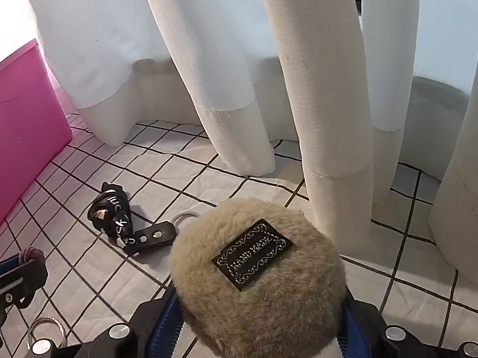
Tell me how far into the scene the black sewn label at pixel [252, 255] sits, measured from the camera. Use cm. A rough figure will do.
~10 cm
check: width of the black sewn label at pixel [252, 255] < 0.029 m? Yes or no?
Yes
